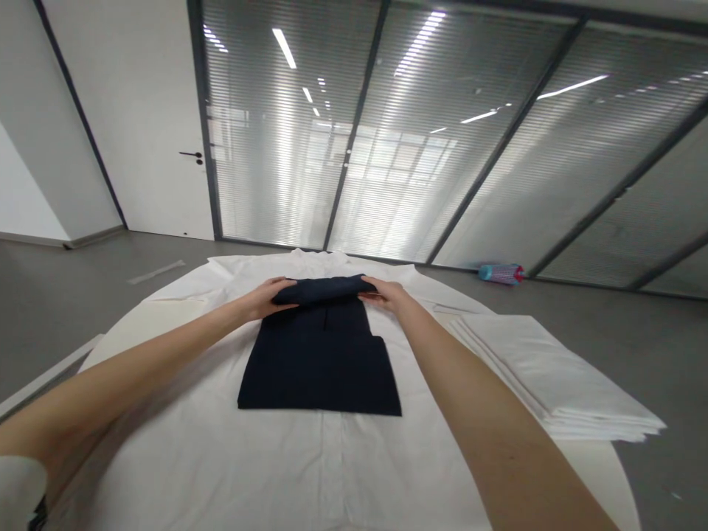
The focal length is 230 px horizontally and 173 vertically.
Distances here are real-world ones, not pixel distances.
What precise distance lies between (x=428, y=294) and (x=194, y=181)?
2185mm

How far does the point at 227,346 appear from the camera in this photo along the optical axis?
349 millimetres

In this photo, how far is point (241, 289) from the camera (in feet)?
1.638

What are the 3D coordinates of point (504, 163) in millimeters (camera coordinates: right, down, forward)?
(1739, -1588, 3089)

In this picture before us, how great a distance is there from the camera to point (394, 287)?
0.465 meters

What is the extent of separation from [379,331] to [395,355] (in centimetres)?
6.6

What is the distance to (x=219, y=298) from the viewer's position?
18.21 inches

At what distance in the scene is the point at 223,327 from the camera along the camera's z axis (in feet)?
1.044

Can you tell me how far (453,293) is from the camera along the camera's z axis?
2.306ft

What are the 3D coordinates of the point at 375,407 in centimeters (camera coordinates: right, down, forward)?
(2.7, 25.5, 32.6)

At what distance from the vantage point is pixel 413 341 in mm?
363

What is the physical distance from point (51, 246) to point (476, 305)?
3093 mm

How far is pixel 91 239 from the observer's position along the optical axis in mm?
1808

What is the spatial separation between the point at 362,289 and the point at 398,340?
5.86 inches

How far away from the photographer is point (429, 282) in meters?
0.729

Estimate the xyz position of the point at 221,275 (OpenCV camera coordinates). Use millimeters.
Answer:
(-325, 34, 527)
